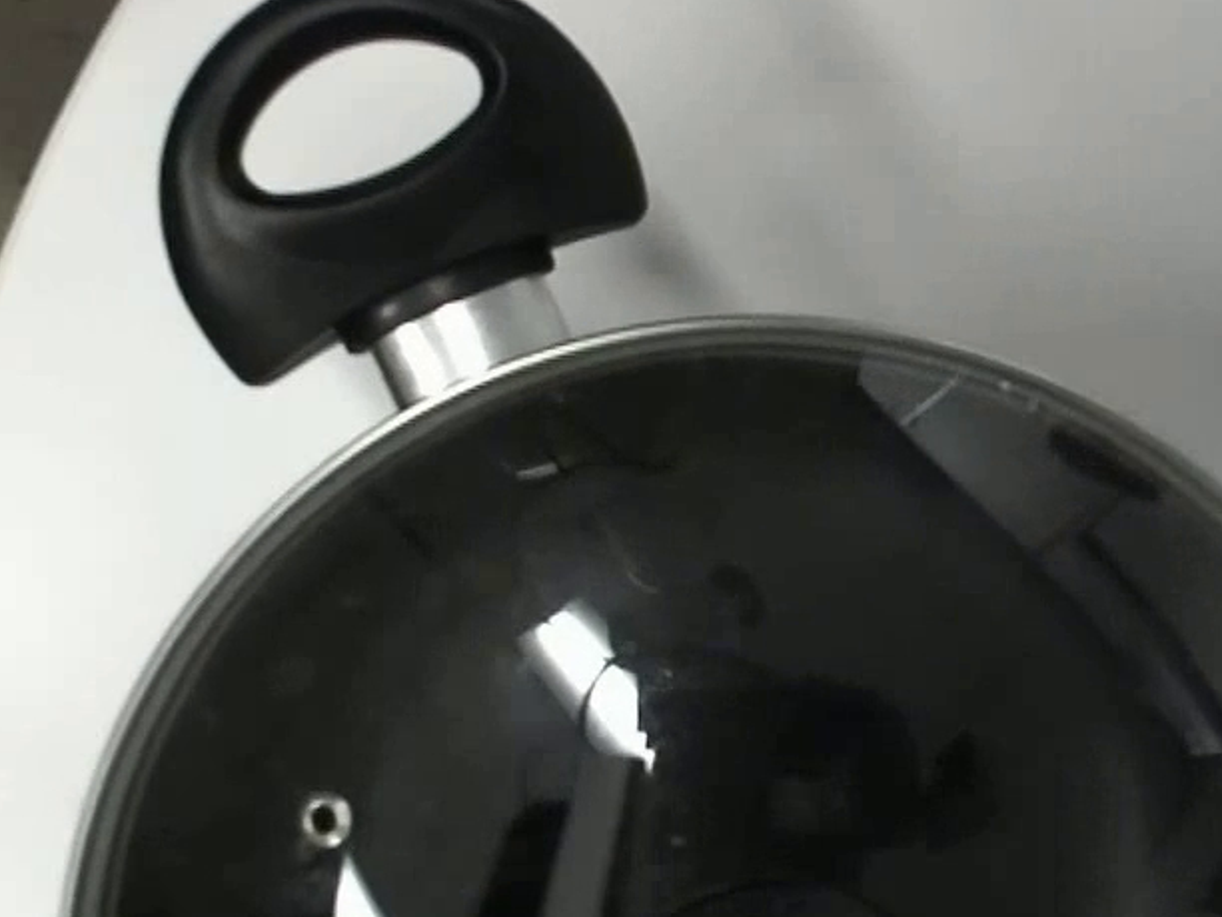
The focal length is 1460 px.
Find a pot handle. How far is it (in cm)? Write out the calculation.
Location: (328, 264)
Edge pixels: (164, 238), (583, 59)
Apparent span = √((583 − 164)² + (238 − 59)²) = 456 px
Actual span ≈ 7.5 cm
Depth = focal length × actual span / apparent span = 1460 × 7.5 / 456 = 24.0 cm
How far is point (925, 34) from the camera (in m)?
0.347
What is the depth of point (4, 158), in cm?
108.1
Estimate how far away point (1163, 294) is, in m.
0.357
